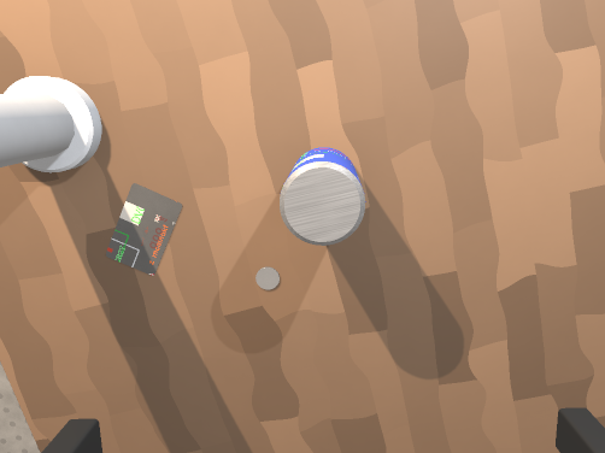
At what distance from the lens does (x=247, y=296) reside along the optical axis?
509mm

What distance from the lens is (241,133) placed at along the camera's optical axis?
1.524 ft

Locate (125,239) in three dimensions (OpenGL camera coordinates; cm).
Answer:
(-18.2, -1.3, -49.9)

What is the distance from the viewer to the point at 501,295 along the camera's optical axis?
49.3cm

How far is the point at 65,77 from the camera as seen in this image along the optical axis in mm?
461

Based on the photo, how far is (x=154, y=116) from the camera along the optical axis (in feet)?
1.527

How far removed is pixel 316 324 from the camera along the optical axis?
51.3 centimetres

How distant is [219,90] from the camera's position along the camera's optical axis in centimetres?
45.5

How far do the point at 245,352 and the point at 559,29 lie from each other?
45.8 cm

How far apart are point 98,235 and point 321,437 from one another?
335mm

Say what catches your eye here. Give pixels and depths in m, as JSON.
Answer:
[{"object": "coin", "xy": [268, 277], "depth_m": 0.500}, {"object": "can", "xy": [322, 198], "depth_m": 0.353}, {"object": "card", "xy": [144, 229], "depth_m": 0.495}]

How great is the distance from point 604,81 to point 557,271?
0.645 ft

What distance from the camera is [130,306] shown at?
0.520 metres

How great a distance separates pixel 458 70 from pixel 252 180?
0.228 meters

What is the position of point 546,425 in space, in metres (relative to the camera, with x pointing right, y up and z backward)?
(0.282, -0.231, -0.531)
